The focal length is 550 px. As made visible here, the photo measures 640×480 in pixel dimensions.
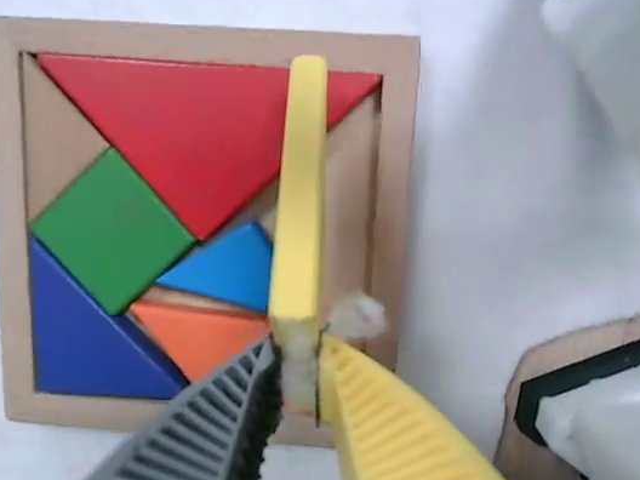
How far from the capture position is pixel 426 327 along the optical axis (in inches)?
6.56

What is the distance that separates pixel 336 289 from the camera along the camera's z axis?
6.40 inches

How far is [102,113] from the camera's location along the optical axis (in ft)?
0.507

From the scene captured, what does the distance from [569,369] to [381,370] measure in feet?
0.265

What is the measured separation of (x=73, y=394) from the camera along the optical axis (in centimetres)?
16.9

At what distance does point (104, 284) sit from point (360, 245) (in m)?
0.076

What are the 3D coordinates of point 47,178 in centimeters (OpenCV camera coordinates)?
(-7.8, -1.7, 15.8)

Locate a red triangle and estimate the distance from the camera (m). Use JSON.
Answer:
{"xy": [196, 116], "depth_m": 0.153}

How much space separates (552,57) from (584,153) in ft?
0.092

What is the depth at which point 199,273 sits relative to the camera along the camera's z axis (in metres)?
0.158

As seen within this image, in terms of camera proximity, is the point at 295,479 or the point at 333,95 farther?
the point at 295,479

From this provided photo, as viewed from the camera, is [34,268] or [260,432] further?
[34,268]

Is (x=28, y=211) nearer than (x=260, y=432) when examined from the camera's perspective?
No

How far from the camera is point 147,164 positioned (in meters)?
0.155

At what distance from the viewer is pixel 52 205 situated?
158 mm

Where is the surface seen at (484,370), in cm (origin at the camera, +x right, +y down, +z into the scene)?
(5.0, 4.0, 16.7)

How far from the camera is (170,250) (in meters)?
0.157

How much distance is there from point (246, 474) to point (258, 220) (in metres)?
0.084

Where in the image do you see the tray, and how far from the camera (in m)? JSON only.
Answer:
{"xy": [204, 38], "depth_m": 0.150}
